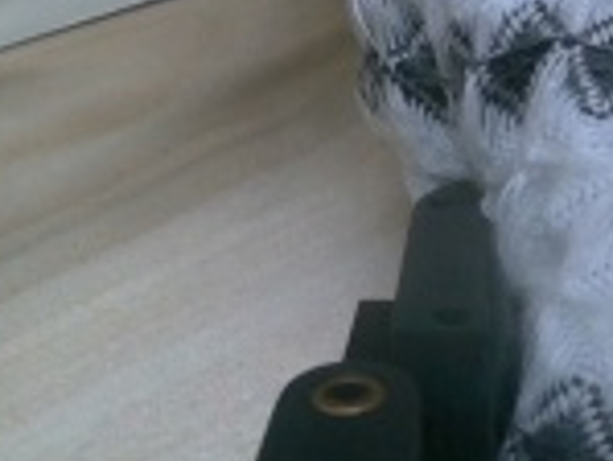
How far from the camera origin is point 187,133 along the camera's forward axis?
14.8 centimetres

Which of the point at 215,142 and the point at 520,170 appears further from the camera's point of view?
the point at 215,142

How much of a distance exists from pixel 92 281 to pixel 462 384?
0.264ft

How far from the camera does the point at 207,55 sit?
153 mm

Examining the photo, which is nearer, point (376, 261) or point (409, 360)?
point (409, 360)

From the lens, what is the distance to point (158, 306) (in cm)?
13.8

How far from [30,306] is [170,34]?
4.9 cm

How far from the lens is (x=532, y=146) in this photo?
0.079m

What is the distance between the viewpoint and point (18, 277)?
0.465ft

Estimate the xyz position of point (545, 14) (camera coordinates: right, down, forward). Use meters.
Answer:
(0.022, -0.020, 0.079)

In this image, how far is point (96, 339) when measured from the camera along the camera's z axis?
137 mm

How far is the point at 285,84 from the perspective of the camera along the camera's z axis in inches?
5.90

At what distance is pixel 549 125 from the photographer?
0.255 feet

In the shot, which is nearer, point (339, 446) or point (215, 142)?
point (339, 446)

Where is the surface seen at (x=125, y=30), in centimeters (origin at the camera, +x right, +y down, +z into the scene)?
(-2.9, -3.3, 15.6)

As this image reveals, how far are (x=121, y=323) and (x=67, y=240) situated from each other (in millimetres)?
16

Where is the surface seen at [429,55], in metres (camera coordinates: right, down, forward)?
(0.013, -0.018, 0.090)

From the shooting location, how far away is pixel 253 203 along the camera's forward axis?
14.3 centimetres

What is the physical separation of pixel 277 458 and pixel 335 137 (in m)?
0.086
